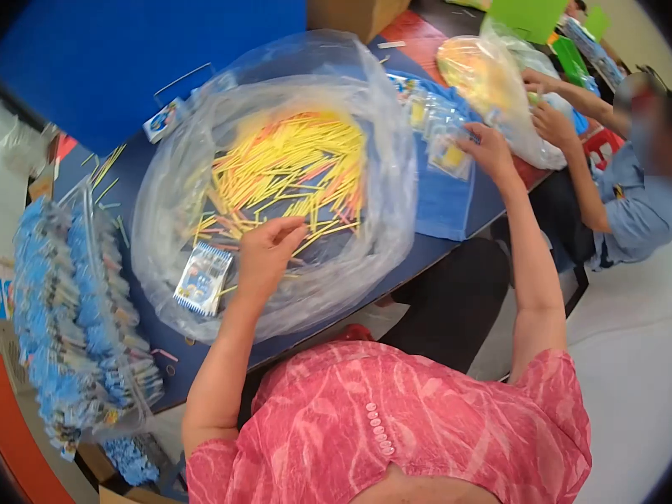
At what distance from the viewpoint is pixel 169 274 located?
377 millimetres

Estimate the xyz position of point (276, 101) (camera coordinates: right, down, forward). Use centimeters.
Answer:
(-10.6, -27.0, 39.9)

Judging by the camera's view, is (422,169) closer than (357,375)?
No

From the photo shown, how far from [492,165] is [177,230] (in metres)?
0.537

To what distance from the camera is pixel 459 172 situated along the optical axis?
1.452 ft

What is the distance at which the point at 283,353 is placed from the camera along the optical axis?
0.396 m

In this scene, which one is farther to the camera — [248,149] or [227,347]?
[248,149]

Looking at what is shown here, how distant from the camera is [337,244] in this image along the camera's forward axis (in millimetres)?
421

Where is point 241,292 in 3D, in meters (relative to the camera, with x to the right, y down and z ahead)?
(-0.116, 0.049, 0.300)

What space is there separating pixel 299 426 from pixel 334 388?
74 millimetres

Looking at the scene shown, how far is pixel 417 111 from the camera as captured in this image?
45.2cm

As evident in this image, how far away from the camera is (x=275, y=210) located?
429 millimetres

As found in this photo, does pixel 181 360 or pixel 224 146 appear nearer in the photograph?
pixel 181 360

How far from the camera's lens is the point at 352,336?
0.886 meters

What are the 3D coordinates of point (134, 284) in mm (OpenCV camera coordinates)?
(-396, 63, 390)

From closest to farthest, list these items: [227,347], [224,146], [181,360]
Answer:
[227,347] → [181,360] → [224,146]

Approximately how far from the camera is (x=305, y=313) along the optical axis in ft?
1.186

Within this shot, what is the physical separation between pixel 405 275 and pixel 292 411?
0.923 feet

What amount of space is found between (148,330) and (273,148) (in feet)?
1.350

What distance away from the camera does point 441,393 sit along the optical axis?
0.237m

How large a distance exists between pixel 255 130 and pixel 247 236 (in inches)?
9.58

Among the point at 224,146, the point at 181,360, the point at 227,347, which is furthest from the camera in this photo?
the point at 224,146

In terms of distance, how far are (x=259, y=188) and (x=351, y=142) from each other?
184mm
